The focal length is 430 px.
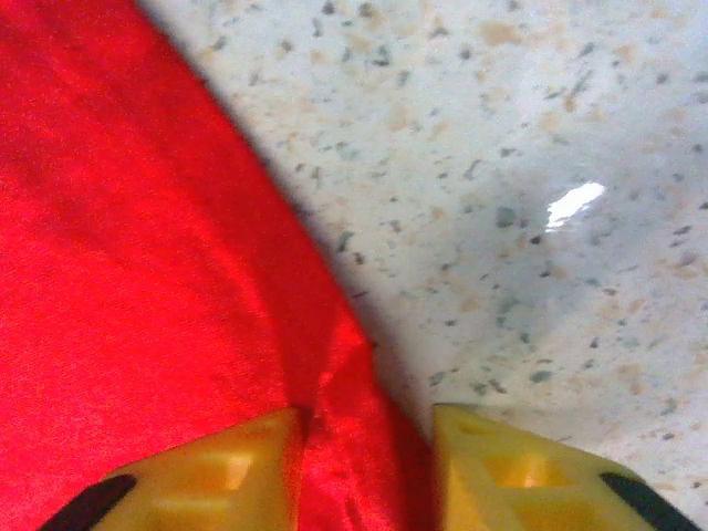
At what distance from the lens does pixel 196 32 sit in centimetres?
6.5

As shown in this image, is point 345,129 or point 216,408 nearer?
point 345,129

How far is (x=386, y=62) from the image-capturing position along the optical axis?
0.063 meters

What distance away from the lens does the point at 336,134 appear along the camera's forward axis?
6.8cm

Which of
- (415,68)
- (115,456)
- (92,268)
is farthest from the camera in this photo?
(115,456)

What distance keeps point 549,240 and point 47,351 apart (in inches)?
4.15

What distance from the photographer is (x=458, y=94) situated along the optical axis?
0.064 m

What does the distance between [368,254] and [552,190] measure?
3.1 centimetres

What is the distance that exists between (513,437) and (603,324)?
0.083 feet

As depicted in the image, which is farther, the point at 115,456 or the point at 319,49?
the point at 115,456

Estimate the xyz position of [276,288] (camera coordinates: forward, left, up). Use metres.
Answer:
(0.080, 0.015, -0.003)

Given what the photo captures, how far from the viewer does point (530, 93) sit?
0.062m

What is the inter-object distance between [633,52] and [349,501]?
0.096m

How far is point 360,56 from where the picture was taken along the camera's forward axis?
0.063 m

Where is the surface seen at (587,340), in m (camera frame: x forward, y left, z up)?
(0.077, -0.042, -0.013)

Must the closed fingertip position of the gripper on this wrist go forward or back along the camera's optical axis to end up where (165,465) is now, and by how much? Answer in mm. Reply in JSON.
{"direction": "back", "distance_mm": 25}

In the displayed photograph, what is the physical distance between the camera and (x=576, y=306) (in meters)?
0.075

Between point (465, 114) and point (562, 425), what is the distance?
0.063 metres

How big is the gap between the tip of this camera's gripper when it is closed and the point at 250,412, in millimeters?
24

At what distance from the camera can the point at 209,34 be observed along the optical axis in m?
0.065

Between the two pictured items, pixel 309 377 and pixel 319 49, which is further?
pixel 309 377

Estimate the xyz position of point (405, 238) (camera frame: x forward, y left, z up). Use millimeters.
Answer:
(74, -8, 5)

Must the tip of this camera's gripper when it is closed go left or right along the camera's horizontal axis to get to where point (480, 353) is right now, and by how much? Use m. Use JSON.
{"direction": "right", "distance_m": 0.022}

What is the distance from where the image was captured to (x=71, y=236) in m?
0.082

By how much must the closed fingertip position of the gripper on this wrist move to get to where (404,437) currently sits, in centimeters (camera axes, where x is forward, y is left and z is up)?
(-0.2, -0.9, -0.1)

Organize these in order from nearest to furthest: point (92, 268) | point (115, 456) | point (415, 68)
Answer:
point (415, 68)
point (92, 268)
point (115, 456)

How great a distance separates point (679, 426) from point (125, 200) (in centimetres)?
11.2
